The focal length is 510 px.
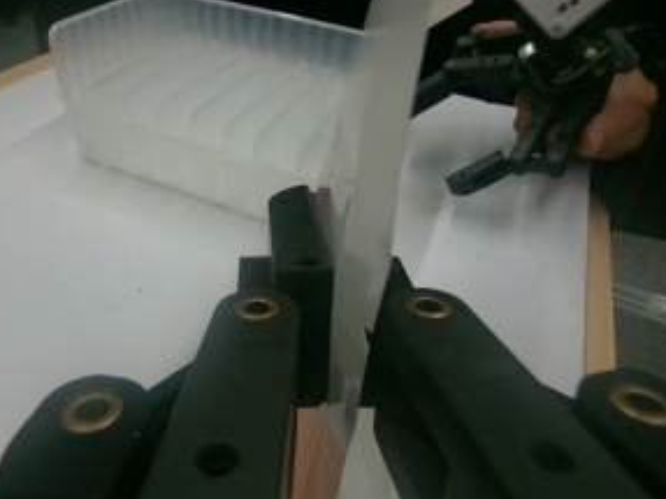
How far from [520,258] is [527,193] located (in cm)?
8.4

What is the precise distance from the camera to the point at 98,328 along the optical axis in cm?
25.4

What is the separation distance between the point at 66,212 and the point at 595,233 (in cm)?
37.1

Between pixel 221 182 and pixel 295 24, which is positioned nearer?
pixel 221 182

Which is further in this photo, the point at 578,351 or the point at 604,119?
the point at 604,119

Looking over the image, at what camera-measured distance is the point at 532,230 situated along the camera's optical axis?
0.374 m

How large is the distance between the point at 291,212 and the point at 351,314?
3.0 centimetres

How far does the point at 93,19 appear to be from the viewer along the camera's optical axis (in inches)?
13.71

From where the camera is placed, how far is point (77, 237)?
30.1cm

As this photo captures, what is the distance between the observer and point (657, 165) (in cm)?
41.3

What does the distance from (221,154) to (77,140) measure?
0.130 metres

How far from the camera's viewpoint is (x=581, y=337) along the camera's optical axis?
299 mm

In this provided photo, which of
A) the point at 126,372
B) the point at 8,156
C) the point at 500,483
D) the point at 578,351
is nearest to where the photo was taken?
the point at 500,483

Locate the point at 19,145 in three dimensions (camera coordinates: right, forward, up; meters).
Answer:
(-0.246, 0.371, 0.082)

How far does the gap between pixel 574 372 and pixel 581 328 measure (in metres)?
0.037

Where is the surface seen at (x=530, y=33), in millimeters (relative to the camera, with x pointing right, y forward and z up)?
(126, 337, 139)

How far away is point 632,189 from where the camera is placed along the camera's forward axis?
1.327ft

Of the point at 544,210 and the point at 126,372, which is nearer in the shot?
the point at 126,372

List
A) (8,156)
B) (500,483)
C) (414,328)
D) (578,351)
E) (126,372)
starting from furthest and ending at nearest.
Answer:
(8,156)
(578,351)
(126,372)
(414,328)
(500,483)

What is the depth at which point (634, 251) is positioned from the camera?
1554mm

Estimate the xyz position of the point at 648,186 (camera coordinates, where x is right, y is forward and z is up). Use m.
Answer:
(0.249, 0.425, 0.050)

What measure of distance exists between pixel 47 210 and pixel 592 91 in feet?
1.199

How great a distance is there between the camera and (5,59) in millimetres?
1952
